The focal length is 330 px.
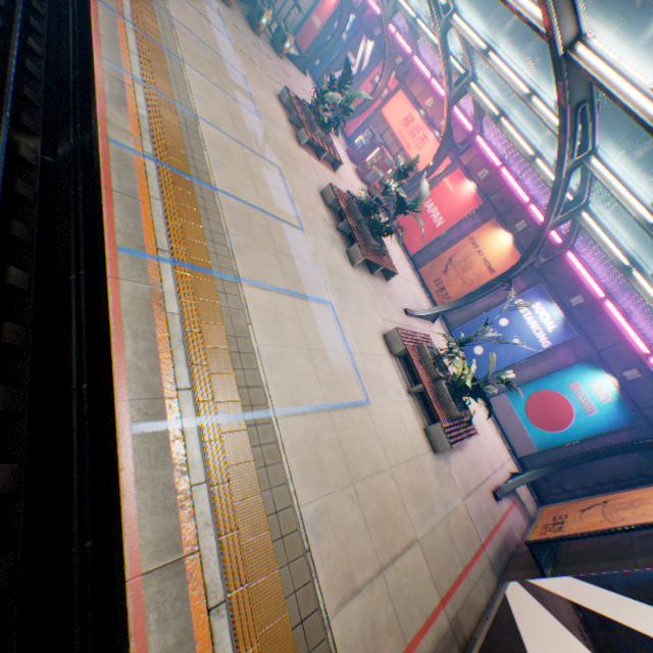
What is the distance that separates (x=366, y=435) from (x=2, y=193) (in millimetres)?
8344

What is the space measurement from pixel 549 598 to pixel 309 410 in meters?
5.04

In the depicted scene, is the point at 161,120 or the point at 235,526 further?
the point at 161,120

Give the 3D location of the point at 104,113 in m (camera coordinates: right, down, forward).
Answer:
(-4.65, -4.45, 6.84)

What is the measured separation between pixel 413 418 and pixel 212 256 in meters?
7.07

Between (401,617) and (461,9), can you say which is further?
(461,9)

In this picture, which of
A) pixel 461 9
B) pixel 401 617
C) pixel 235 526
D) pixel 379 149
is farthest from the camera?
pixel 461 9

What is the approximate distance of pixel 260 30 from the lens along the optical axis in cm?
1969

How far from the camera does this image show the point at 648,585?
15.9 ft

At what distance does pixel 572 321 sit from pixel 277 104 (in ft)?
54.1

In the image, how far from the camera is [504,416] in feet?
47.5

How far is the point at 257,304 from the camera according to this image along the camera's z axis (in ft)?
23.6

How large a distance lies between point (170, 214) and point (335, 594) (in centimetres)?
742

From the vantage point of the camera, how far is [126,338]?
4.76 meters

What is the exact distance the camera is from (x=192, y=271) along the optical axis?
632 cm

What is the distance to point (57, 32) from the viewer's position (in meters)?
9.25

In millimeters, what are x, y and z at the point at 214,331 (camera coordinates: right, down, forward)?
(-2046, 84, 5980)

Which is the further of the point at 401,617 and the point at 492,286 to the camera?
the point at 492,286

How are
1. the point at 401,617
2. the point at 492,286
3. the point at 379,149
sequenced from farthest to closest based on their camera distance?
1. the point at 379,149
2. the point at 492,286
3. the point at 401,617

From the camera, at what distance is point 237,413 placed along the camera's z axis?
5.43m

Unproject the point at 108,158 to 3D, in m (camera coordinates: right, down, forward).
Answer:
(-4.19, -3.23, 6.28)

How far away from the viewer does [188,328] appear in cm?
559

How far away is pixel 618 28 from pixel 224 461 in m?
27.7
